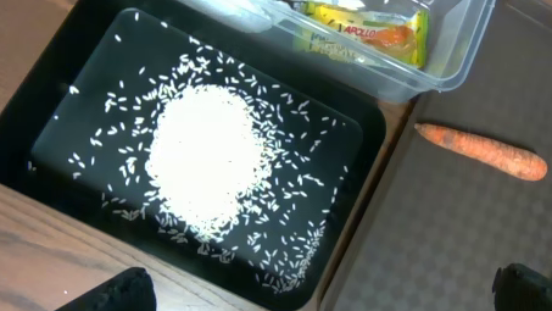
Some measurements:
1. How wide does the black tray at (128, 31) measure?
a: 27.8 cm
b: 13.2 cm
c: 58.5 cm
a
2. how far is it the carrot at (509, 159) to the black tray at (128, 31)
a: 37.4 cm
b: 77.7 cm
c: 161.3 cm
d: 18.0 cm
a
3. Guess how far the black tray at (128, 31) is from the lens.
a: 35.2 cm
b: 23.1 cm
a
